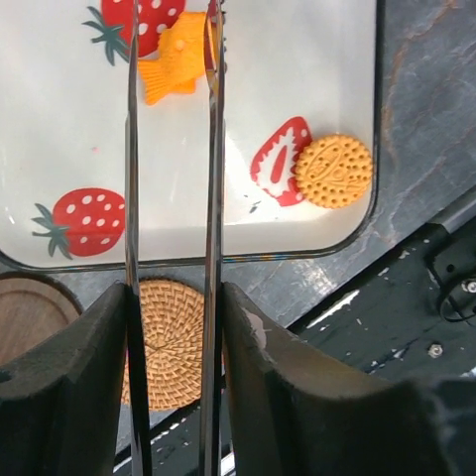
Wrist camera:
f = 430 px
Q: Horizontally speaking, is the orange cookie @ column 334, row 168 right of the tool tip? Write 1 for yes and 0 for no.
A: 1
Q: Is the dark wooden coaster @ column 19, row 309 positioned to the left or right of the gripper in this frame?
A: left
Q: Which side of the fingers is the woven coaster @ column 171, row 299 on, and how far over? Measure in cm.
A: left 0.3
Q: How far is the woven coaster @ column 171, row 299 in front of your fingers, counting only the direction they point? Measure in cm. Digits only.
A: 7.5
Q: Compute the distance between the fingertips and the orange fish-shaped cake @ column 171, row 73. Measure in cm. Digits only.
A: 16.6
